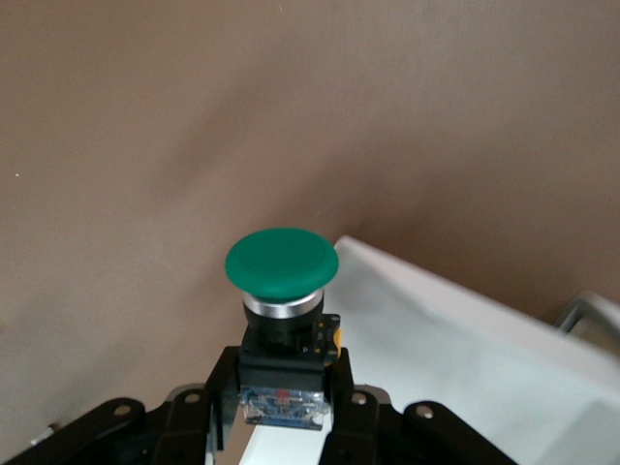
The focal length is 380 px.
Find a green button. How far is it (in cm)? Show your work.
Position in the image: (285, 263)
Opposite edges: (226, 263), (337, 263)
Apparent size = 337 − 226 = 111 px
Actual size ≈ 3.7 cm
Distance from the camera = focal length × actual size / apparent size = 380 × 3.7 / 111 = 12.7 cm
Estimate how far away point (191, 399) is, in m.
0.116
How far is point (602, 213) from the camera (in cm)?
28.5
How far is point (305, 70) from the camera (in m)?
0.296
